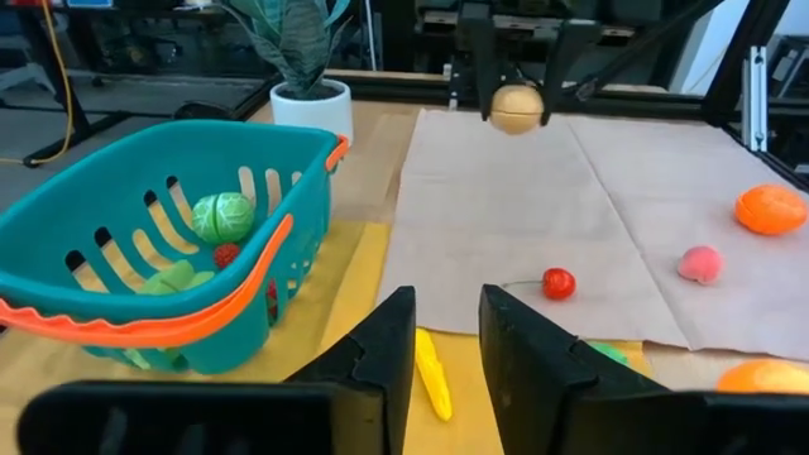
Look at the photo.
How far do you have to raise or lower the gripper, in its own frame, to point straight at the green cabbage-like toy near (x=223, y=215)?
It's 50 mm down in the gripper's frame.
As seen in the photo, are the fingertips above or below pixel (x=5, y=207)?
In the photo, the fingertips are below pixel (x=5, y=207).
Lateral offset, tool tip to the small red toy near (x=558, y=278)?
Close to 105 mm right.
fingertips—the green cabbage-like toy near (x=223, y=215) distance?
approx 291 mm
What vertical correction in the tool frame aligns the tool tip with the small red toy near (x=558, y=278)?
Shift 86 mm down.
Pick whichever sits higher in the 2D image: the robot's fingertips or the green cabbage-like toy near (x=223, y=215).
The green cabbage-like toy near (x=223, y=215) is higher in the 2D image.
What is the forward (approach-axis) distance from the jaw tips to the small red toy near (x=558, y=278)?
Approximately 187 mm.
